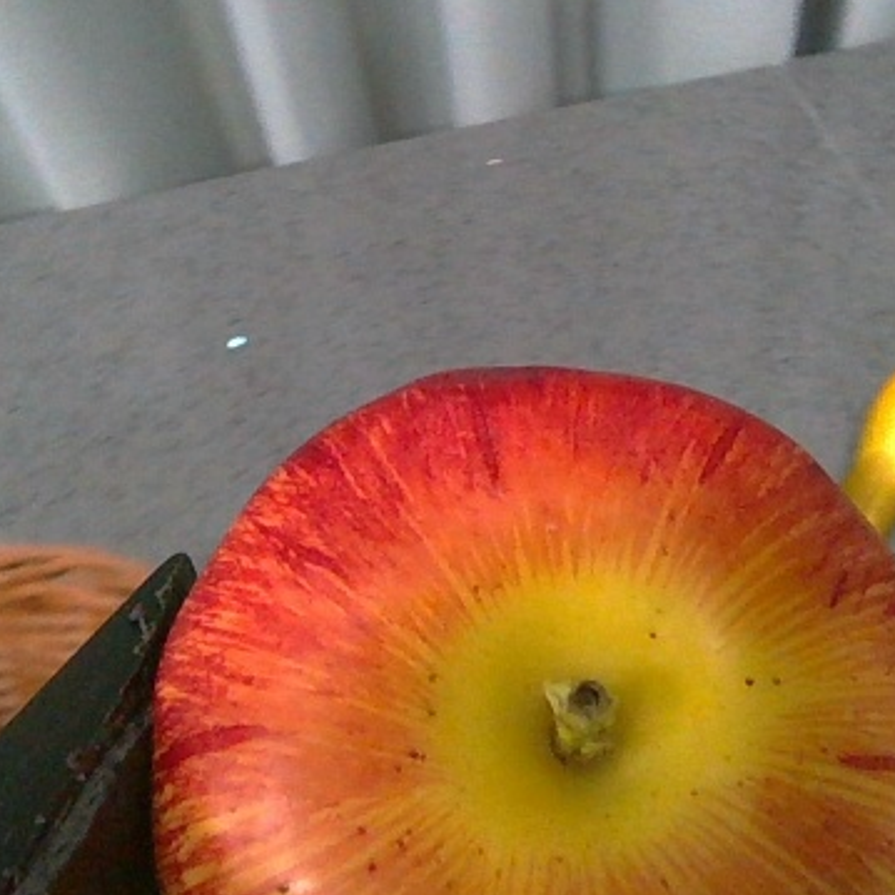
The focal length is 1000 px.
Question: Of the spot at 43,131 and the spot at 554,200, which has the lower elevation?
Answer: The spot at 554,200

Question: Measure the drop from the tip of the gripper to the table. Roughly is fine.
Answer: 17 cm

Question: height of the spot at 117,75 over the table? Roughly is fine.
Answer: 5 cm

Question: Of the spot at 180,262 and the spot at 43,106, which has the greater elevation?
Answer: The spot at 43,106

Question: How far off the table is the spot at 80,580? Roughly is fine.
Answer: 7 cm

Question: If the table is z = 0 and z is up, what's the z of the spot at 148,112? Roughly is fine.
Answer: 3 cm

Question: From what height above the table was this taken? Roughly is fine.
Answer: 26 cm

